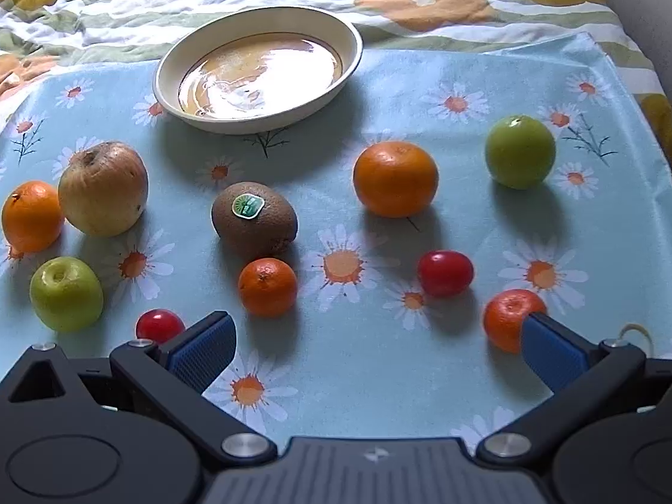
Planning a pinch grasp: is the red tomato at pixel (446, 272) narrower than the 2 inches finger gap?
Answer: yes
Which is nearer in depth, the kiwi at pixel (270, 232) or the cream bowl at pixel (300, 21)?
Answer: kiwi
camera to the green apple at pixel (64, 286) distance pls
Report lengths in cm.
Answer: 22.9
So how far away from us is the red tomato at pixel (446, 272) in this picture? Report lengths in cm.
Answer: 26.6
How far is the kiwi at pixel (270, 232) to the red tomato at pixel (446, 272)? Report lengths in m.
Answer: 0.111
